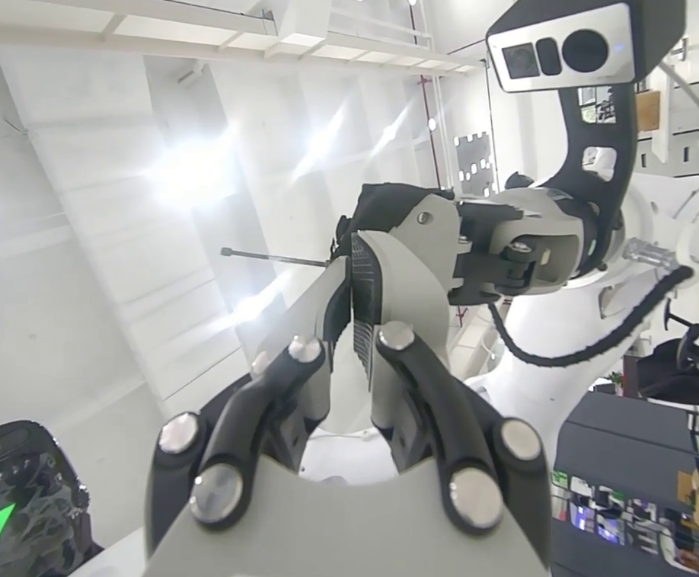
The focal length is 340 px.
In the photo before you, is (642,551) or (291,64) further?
(291,64)

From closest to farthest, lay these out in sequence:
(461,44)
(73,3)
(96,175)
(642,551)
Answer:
(73,3), (96,175), (642,551), (461,44)

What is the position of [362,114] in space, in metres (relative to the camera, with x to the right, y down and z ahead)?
(0.247, -3.267, 6.004)

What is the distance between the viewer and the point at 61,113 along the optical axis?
3603 millimetres

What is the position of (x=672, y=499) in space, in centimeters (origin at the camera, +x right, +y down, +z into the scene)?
(381.4, 244.9, 428.8)

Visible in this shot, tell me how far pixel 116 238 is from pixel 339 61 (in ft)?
15.50

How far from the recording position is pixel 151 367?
4.62 m

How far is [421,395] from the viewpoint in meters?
0.08

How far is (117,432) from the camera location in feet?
14.83

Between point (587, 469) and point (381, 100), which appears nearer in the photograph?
point (587, 469)

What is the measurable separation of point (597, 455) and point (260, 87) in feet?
24.04

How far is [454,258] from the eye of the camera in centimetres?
15.7

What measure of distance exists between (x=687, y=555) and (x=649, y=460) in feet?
3.04

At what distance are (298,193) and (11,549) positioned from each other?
5456 mm

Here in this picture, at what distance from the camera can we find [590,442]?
5.18m

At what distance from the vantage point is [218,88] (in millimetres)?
4618

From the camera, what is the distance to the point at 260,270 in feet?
17.33

